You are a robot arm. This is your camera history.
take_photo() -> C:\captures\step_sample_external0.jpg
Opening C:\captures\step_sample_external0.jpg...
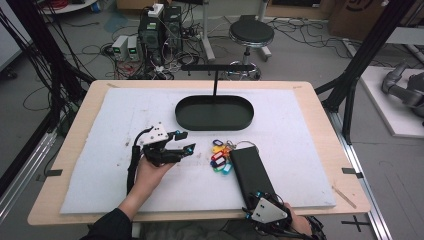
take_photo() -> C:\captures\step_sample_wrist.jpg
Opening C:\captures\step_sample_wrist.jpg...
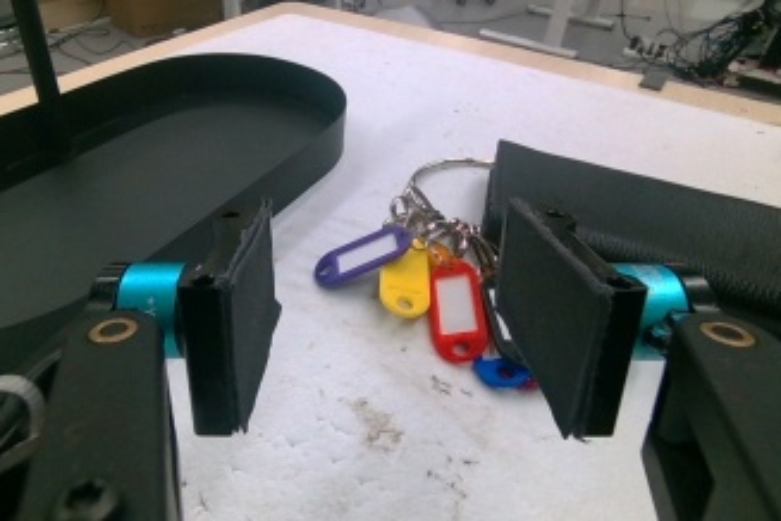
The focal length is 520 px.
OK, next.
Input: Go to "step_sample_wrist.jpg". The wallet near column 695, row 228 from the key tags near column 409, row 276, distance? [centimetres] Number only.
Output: 14.3
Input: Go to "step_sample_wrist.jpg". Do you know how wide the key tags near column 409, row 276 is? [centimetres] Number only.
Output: 2.1
